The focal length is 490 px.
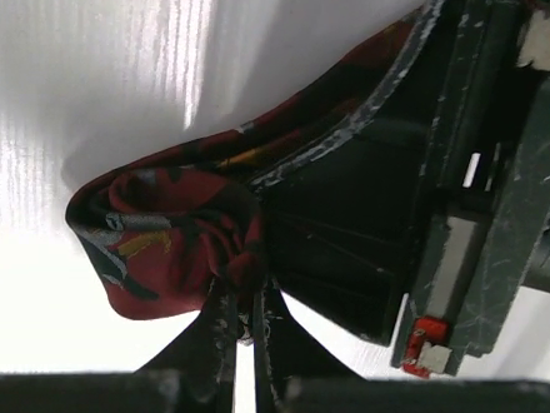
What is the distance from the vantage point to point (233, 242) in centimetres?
14.9

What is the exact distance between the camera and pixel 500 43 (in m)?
0.10

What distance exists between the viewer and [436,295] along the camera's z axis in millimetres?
115

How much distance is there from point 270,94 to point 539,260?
10.0 centimetres

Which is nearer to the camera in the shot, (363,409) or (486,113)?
(363,409)

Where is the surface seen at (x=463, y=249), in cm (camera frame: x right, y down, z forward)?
(4.1, 0.9, 10.8)

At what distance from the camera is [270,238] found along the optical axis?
0.501 ft

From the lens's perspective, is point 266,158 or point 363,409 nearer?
point 363,409

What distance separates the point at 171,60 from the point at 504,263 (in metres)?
0.11

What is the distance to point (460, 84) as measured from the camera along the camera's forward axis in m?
0.10

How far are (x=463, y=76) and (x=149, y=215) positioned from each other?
0.10 meters

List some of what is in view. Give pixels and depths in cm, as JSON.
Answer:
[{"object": "bunched red fabric", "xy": [161, 224], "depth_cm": 14.9}]

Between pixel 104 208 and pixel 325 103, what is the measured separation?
0.284 ft

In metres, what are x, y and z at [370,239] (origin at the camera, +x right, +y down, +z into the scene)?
(0.026, 0.009, 0.134)

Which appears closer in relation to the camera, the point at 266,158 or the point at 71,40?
the point at 71,40

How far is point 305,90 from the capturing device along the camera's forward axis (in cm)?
17.8

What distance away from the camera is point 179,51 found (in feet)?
0.50

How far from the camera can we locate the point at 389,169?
0.422ft
